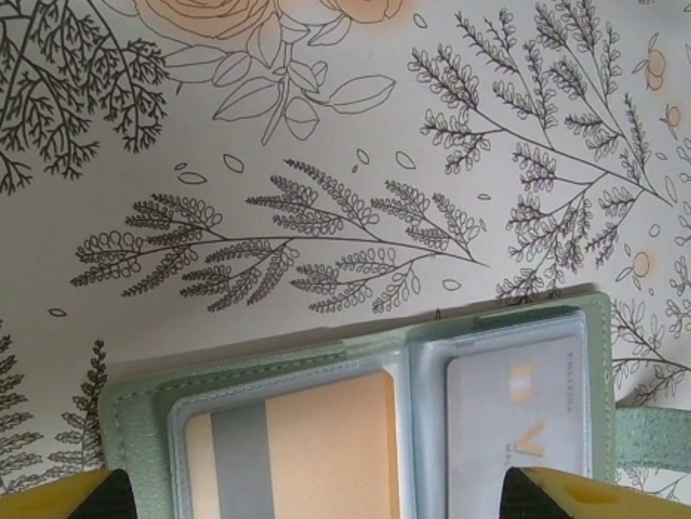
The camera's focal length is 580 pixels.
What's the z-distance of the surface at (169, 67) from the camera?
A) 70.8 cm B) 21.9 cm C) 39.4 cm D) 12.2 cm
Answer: D
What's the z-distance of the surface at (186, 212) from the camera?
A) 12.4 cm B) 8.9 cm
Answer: A
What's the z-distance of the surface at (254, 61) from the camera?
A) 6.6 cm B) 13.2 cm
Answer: B
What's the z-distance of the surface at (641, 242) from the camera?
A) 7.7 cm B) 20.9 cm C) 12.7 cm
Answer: B
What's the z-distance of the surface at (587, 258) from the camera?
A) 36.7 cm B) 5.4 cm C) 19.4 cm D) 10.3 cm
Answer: C
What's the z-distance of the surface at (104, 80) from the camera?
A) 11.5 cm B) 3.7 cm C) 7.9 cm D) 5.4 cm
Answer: A
